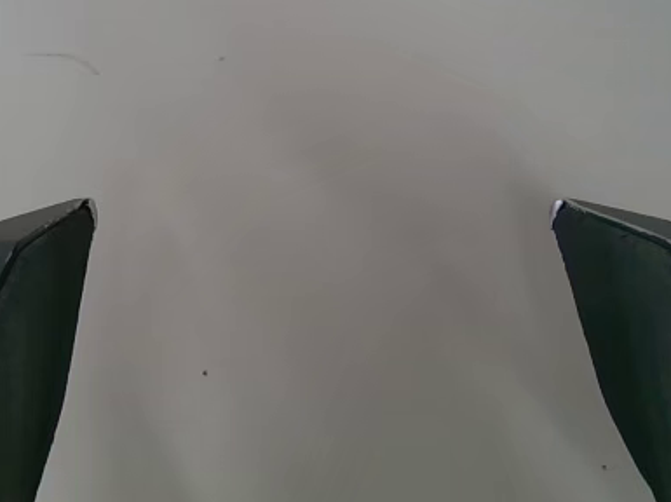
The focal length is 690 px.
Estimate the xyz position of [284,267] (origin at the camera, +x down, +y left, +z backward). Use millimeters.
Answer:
(3, 9, -122)

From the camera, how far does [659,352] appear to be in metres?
0.08

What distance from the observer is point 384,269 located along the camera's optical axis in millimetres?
118

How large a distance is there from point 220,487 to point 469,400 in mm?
41

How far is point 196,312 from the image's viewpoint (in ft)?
0.39

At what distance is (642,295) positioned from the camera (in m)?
0.08

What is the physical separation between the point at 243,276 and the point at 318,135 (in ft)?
0.10

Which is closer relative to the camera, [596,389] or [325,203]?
[596,389]

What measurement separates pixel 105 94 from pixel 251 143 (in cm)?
3.8

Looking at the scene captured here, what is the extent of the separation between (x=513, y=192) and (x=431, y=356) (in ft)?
0.10

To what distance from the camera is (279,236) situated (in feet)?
0.41

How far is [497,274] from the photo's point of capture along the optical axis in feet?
0.37

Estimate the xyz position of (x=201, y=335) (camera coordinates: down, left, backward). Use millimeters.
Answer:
(14, 23, -118)

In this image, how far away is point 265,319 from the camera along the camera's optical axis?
0.389ft

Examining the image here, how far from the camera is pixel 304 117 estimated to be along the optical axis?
132mm

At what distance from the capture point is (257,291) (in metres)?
0.12

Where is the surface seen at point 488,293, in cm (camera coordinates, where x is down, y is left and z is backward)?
(0.7, -2.4, -11.2)

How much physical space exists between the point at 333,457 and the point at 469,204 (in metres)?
0.05
